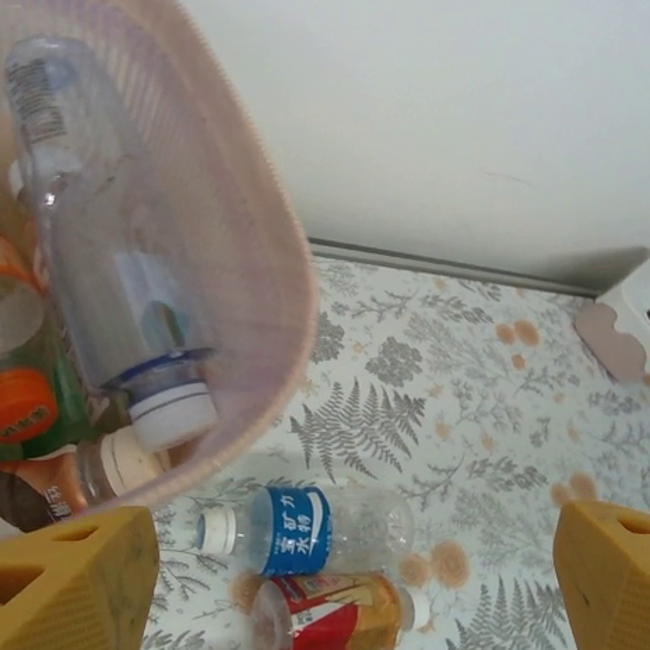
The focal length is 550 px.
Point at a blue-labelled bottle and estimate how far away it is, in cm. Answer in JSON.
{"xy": [312, 529], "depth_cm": 39.3}
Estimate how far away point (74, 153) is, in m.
0.237
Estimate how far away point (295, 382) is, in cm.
16.7
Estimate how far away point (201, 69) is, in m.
0.226
